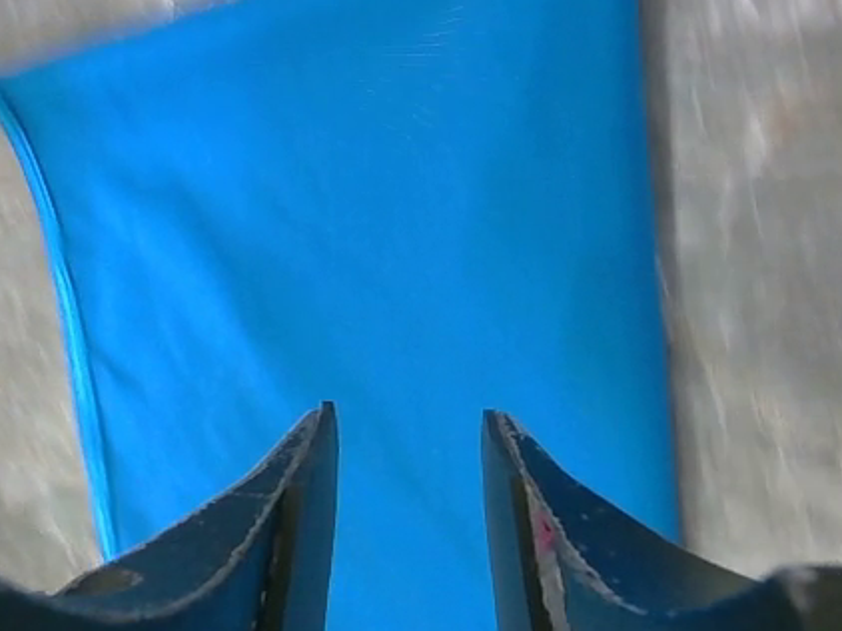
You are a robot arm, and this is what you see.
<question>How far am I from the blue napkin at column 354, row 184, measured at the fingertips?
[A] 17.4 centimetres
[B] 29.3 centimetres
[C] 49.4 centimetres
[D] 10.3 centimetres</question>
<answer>[D] 10.3 centimetres</answer>
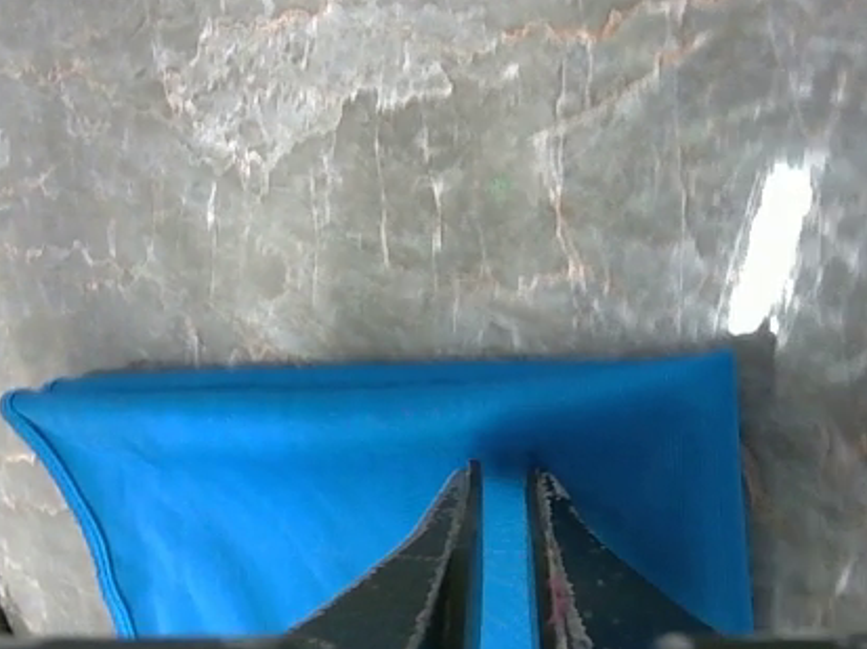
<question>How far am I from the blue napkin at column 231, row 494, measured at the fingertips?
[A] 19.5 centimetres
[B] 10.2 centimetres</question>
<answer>[B] 10.2 centimetres</answer>
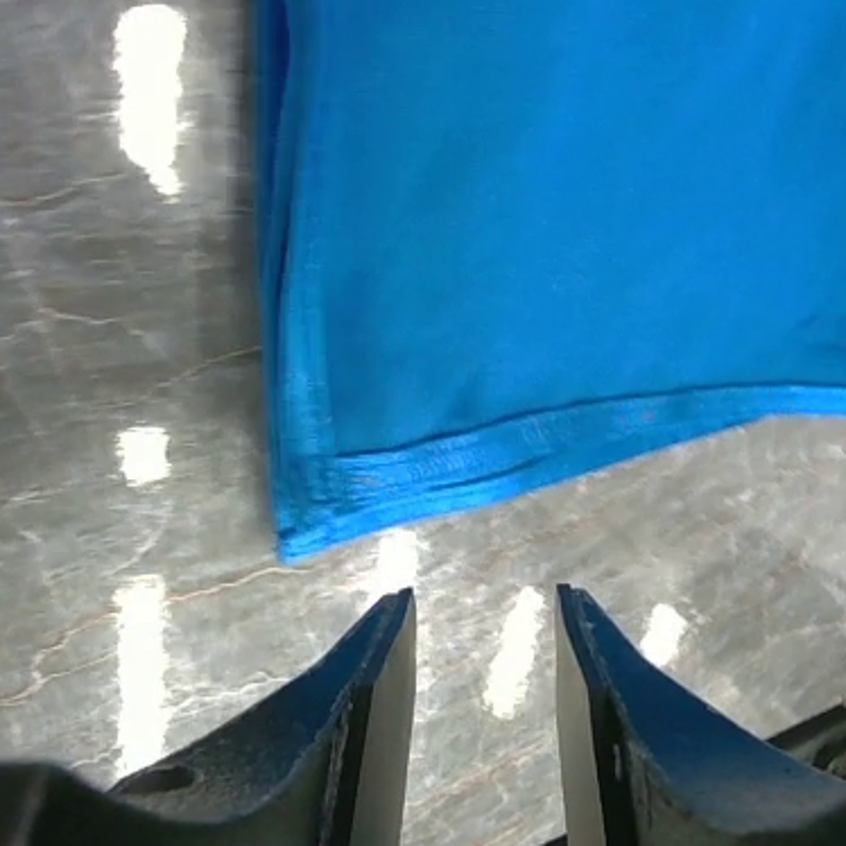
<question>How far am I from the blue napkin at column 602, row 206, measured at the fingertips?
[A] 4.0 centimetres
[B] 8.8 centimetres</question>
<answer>[B] 8.8 centimetres</answer>
